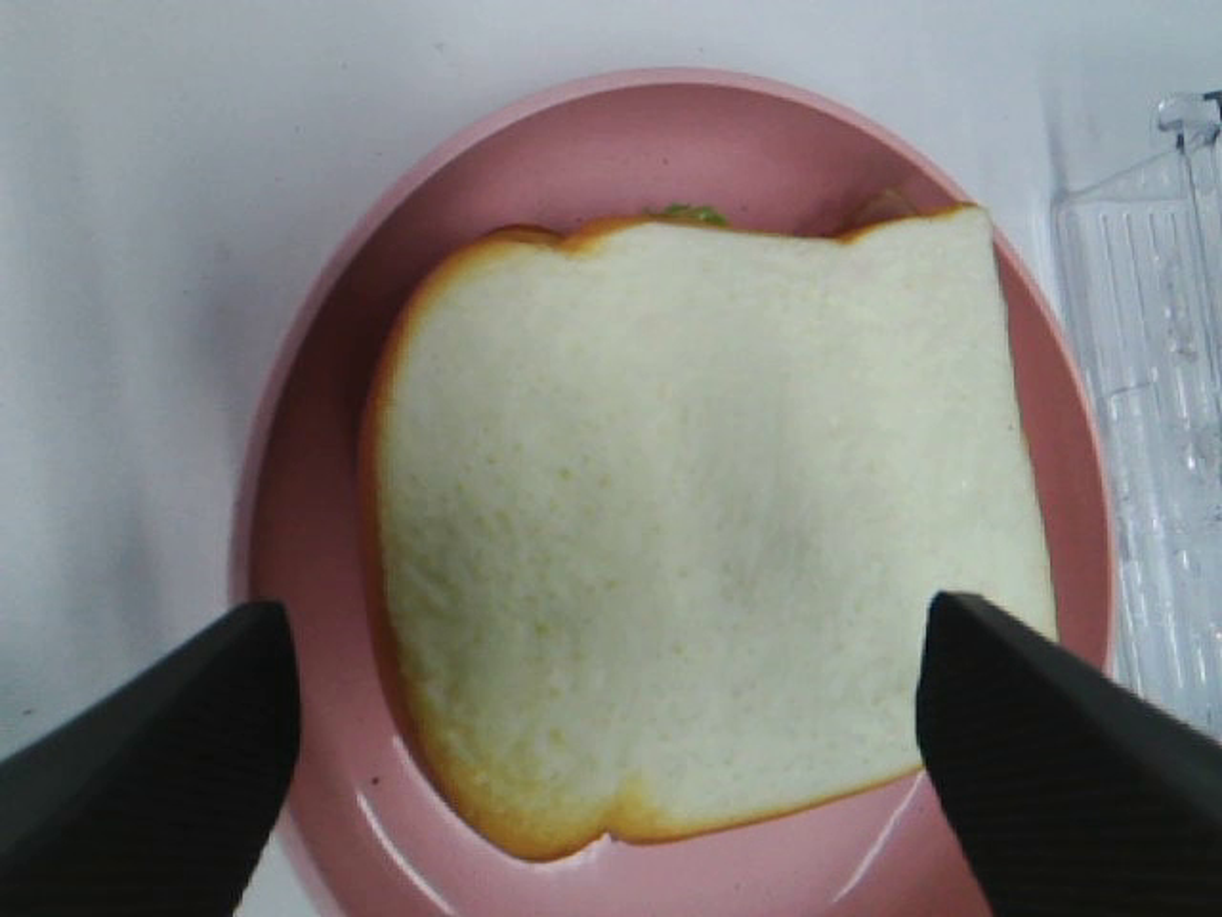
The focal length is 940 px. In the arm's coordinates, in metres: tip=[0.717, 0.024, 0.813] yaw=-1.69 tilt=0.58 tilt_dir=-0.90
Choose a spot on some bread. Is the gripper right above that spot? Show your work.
Bread: pixel (684, 467)
Spot straight below the gripper: (481, 605)
Gap right in the image ~ 0.040 m
Gap up in the image ~ 0.025 m
Image right, in the arm's axes = (cos(yaw), sin(yaw)) = (cos(-1.69), sin(-1.69)) = (-0.119, -0.993)
Image up, in the arm's axes = (-sin(yaw), cos(yaw)) = (0.993, -0.119)
Move = gap right * image right + gap up * image up = 0.040 * (-0.119, -0.993) + 0.025 * (0.993, -0.119) = (0.020, -0.043) m
New position = tip + move = (0.717, 0.024) + (0.020, -0.043) = (0.737, -0.019) m
Length of the move = sqrt(0.020**2 + (-0.043)**2) = 0.047 m
Lined up (within 0.02 m)? 0.047 >= 0.02, so no
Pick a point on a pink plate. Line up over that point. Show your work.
Pink plate: pixel (778, 157)
Spot straight below the gripper: (481, 605)
Gap right in the image ~ 0.075 m
Gap up in the image ~ 0.097 m
Image right, in the arm's axes = (cos(yaw), sin(yaw)) = (cos(-1.69), sin(-1.69)) = (-0.119, -0.993)
Image up, in the arm's axes = (-sin(yaw), cos(yaw)) = (0.993, -0.119)
Move = gap right * image right + gap up * image up = 0.075 * (-0.119, -0.993) + 0.097 * (0.993, -0.119) = (0.087, -0.086) m
New position = tip + move = (0.717, 0.024) + (0.087, -0.086) = (0.804, -0.062) m
Length of the move = sqrt(0.087**2 + (-0.086)**2) = 0.122 m
Already lined up (within 0.02 m)? 0.122 >= 0.02, so no
